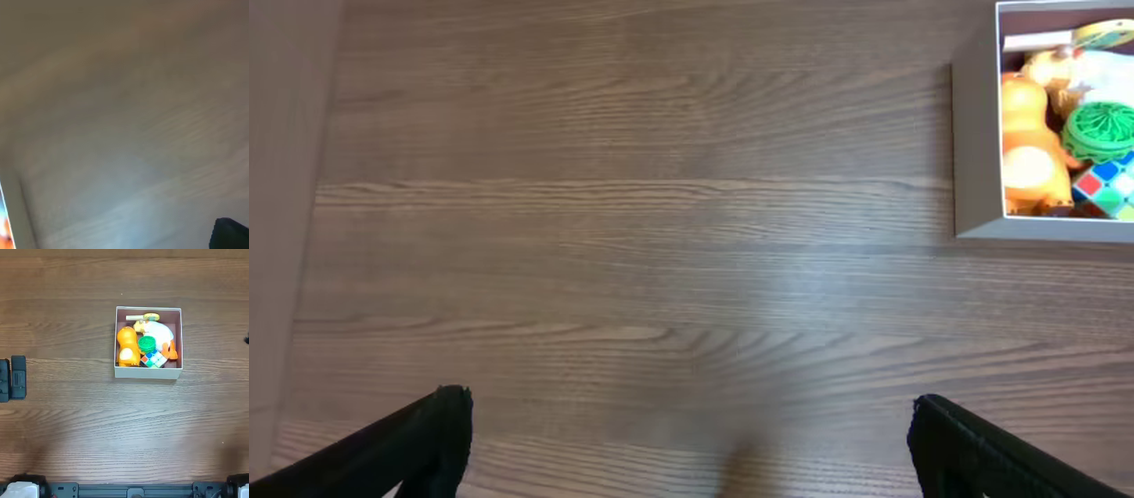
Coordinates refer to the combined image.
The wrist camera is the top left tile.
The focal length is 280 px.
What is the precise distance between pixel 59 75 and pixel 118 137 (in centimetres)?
20.0

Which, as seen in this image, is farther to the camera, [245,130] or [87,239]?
[245,130]

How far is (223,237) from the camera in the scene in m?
0.09

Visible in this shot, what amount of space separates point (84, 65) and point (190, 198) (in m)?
0.34

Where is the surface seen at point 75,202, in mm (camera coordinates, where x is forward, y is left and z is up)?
(462, 84, -131)

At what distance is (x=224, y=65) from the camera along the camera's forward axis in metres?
0.56

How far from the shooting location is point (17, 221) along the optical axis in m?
0.40

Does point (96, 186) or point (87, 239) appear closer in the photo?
point (87, 239)

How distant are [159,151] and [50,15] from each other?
35.5 cm

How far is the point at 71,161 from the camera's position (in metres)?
0.50

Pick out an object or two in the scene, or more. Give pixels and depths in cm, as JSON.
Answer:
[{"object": "soft pale sheen", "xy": [146, 164], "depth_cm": 48.3}]

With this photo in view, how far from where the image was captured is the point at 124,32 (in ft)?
2.05

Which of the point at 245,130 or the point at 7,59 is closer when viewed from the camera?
the point at 245,130

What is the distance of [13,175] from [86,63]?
0.28m

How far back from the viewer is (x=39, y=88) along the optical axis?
580mm

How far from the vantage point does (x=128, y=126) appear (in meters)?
0.52

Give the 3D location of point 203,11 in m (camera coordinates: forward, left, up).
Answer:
(0.626, -0.160, 0.237)

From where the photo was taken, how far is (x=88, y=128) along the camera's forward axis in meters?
0.52
